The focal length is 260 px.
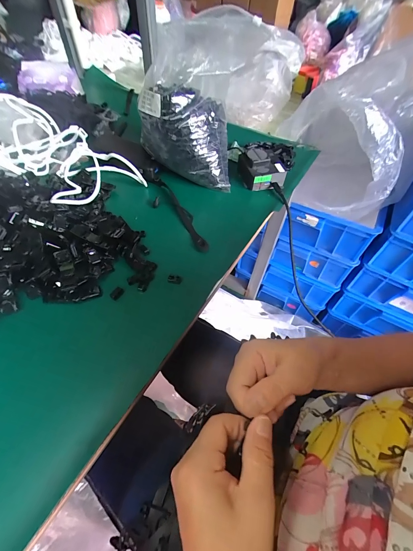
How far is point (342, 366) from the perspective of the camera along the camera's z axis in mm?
270

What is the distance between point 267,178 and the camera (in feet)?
1.593

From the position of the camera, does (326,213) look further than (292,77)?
No

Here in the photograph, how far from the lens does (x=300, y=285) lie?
3.366 ft

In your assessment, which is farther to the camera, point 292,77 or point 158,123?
point 292,77

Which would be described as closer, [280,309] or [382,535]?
[382,535]

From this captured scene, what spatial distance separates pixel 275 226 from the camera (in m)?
0.843

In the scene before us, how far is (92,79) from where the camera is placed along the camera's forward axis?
83.3 centimetres

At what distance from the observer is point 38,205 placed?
40.6cm

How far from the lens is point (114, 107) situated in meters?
0.813

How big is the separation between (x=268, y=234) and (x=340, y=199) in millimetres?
407

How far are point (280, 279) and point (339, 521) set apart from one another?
0.881 metres

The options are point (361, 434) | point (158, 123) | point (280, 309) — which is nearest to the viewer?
point (361, 434)

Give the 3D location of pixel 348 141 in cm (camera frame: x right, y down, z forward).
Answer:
(47.1, -44.5, 87.3)

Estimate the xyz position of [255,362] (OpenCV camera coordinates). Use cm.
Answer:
(4.3, 7.5, 22.8)

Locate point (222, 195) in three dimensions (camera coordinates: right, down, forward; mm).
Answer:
(30, -152, 500)

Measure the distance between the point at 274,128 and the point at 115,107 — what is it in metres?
0.505

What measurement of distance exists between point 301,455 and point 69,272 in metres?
0.350

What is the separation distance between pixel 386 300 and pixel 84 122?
1.009 meters

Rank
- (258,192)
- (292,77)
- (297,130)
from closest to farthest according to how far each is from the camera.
(258,192), (297,130), (292,77)

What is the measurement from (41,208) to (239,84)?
701mm

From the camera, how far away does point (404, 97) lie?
1.965 feet

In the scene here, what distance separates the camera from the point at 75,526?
1.990ft
